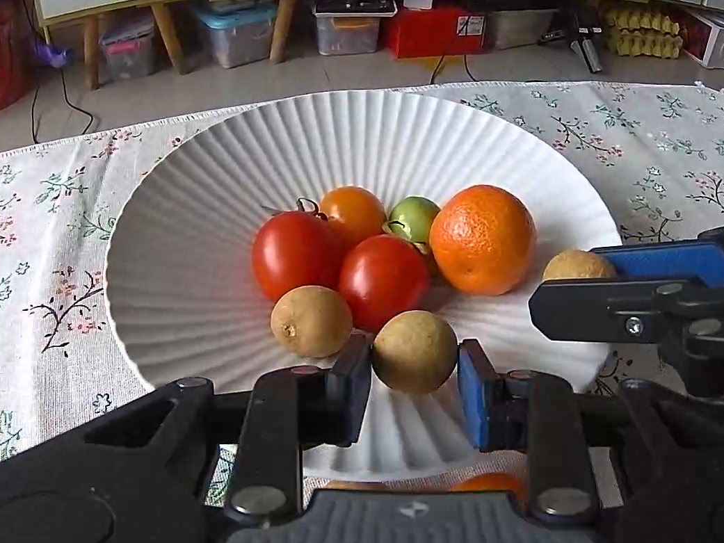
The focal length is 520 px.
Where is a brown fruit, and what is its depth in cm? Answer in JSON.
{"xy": [414, 350], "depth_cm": 14.9}
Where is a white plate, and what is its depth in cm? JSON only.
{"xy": [220, 186], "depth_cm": 23.2}
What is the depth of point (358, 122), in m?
0.27
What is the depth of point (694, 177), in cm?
33.0
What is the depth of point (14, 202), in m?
0.25
